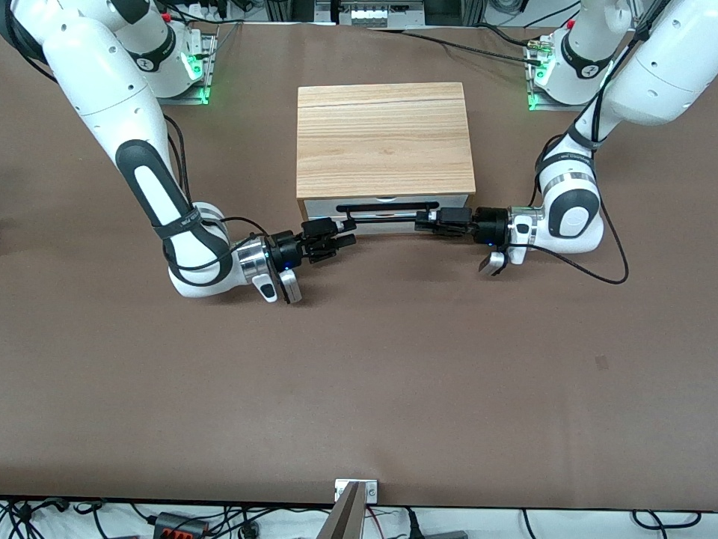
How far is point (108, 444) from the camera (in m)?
0.995
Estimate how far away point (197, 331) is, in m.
1.072
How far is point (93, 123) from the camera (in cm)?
70.2
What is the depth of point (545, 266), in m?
1.120
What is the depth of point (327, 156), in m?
0.967
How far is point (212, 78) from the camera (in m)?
1.292
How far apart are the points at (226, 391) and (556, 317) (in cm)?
73.6
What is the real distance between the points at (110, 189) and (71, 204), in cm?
9.7
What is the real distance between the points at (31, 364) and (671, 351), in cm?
138.2
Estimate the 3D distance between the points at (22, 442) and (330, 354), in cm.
65.1
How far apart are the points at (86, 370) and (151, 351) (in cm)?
14.0
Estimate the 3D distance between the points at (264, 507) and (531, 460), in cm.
54.1
